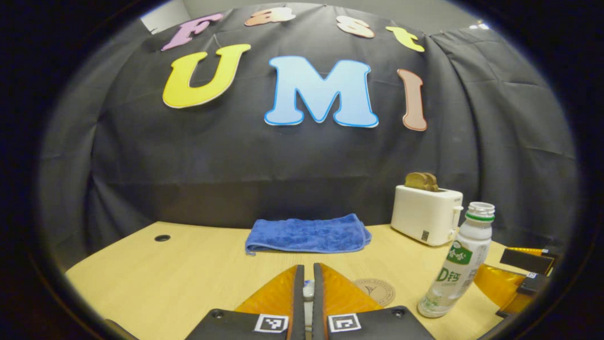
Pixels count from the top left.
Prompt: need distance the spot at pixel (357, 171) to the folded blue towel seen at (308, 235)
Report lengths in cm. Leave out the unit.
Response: 28.4

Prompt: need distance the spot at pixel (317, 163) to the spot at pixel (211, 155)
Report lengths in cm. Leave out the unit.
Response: 34.7

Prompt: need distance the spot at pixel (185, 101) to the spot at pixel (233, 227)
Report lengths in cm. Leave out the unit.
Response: 53.3

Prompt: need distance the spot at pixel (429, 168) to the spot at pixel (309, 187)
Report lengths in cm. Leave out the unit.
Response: 49.9

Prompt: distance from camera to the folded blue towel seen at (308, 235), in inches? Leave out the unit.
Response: 18.5

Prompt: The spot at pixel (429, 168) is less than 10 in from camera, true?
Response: no

